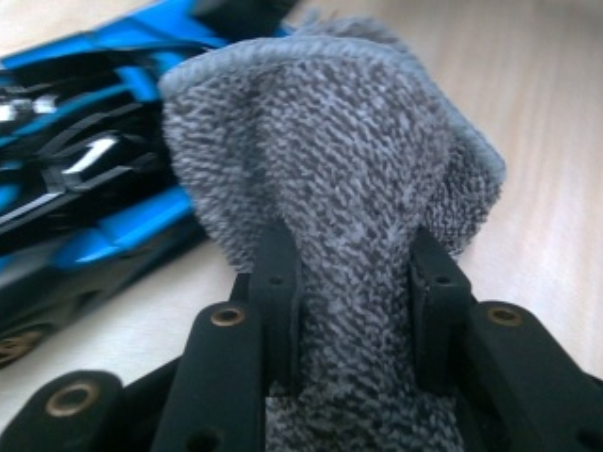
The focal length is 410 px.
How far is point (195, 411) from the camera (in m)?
0.049
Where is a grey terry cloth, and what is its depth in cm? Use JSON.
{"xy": [319, 136], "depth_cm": 7.9}
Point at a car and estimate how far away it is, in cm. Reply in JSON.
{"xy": [49, 208], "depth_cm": 9.3}
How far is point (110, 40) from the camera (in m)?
0.113
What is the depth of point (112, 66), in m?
0.105
